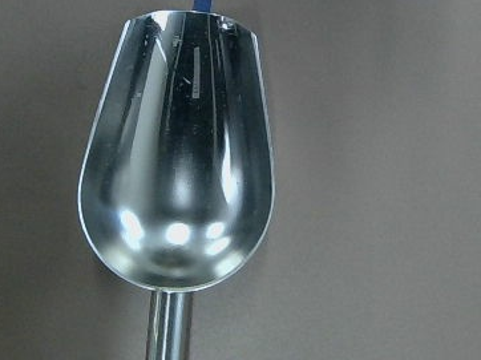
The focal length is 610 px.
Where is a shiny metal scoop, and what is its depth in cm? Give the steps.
Pixel: (177, 170)
Edges: (80, 216), (269, 216)
Apparent size = 269 − 80 = 189 px
True size ≈ 9.6 cm
Depth = focal length × true size / apparent size = 610 × 9.6 / 189 = 31.0 cm
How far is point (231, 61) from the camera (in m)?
0.33
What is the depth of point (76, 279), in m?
0.35
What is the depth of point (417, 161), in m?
0.35
